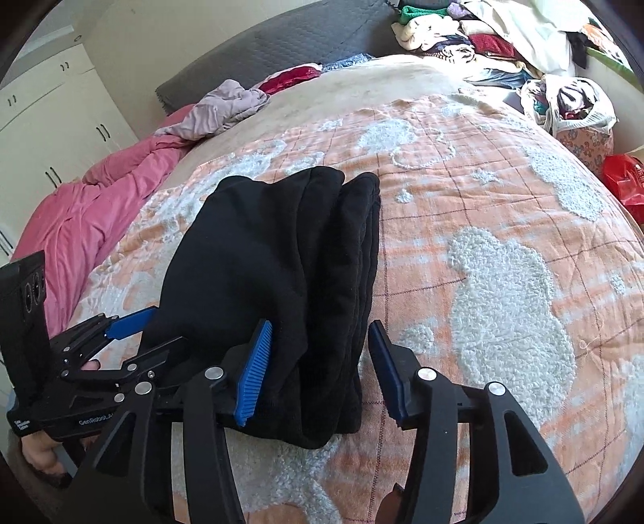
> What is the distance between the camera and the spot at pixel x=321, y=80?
101.9 cm.
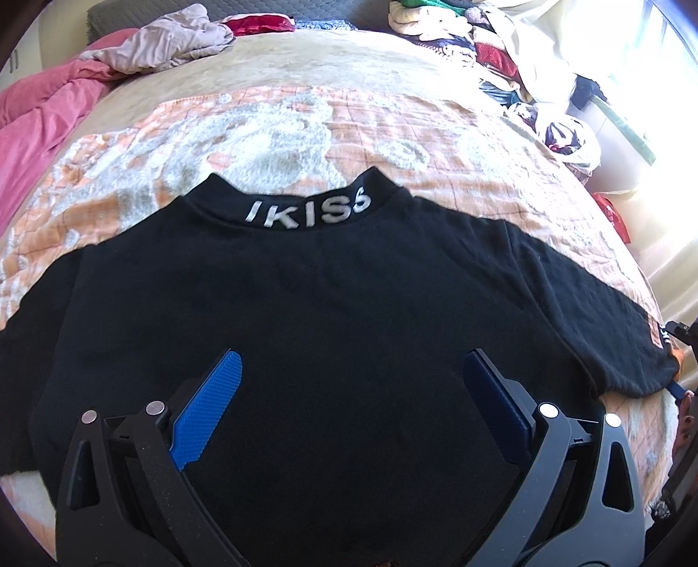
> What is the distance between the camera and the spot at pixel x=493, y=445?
12.3 cm.
